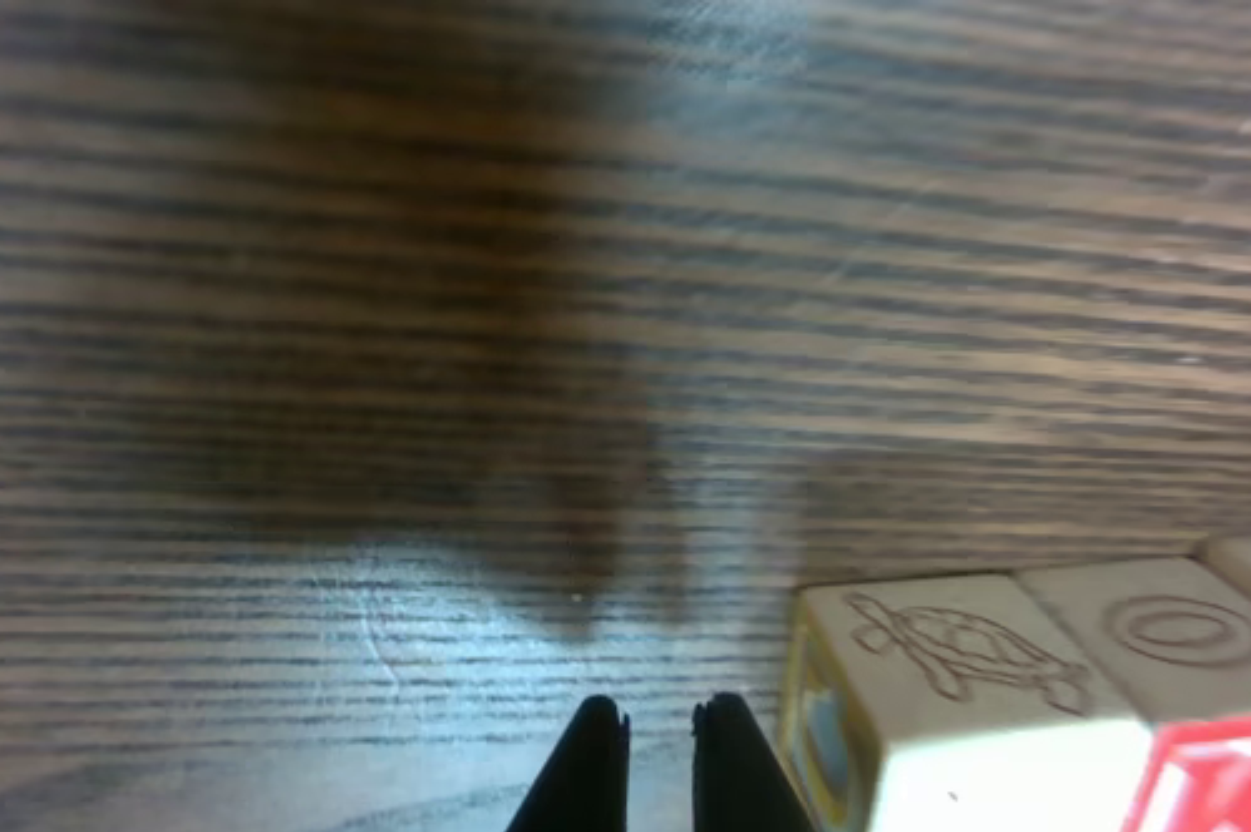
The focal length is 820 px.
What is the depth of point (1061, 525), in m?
0.110
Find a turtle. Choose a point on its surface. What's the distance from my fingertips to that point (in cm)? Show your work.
Where the fingertips would meet: at (641, 741), depth ≈ 9.5 cm
Turtle: at (961, 647), depth ≈ 9.6 cm
Forward = object depth - fingertip depth = 9.6 - 9.5 = 0.1 cm
Right of the fingertips ≈ 3.8 cm
Down from the fingertips ≈ -1.1 cm
Total distance = √(forward² + right² + down²) = √(0.1² + 3.8² + (-1.1)²) = 4.0 cm
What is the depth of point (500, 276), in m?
0.085
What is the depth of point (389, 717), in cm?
10.7
